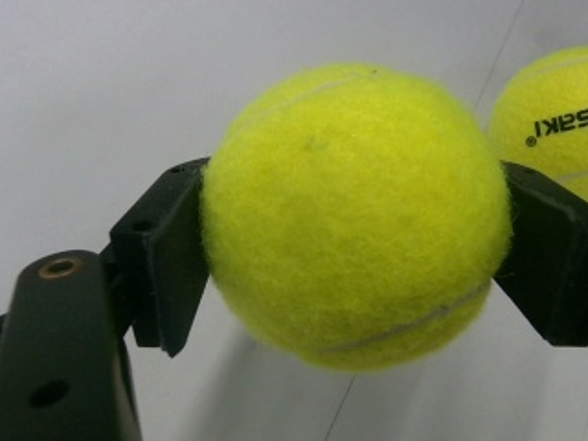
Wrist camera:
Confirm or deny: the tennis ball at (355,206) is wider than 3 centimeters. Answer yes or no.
yes

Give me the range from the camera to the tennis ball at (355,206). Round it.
6 centimeters

